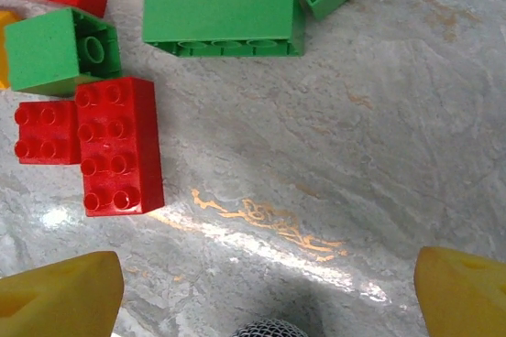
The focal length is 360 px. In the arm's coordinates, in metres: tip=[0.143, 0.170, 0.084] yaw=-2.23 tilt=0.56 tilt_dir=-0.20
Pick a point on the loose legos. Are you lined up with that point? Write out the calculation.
Loose legos: pixel (223, 22)
Where the gripper would land: (310, 217)
Offset right in the picture ≈ -0.027 m
Offset up in the picture ≈ 0.081 m
Picture right, in the arm's axes = (cos(yaw), sin(yaw)) = (cos(-2.23), sin(-2.23)) = (-0.612, -0.790)
Picture up, in the arm's axes = (-sin(yaw), cos(yaw)) = (0.790, -0.612)
Move = offset right * picture right + offset up * picture up = -0.027 * (-0.612, -0.790) + 0.081 * (0.790, -0.612) = (0.081, -0.028) m
New position = tip + move = (0.143, 0.170) + (0.081, -0.028) = (0.224, 0.142) m
Distance to move = sqrt(0.081^2 + (-0.028)^2) = 0.086 m
Lined up (within 0.02 m)? 0.086 >= 0.02, so no
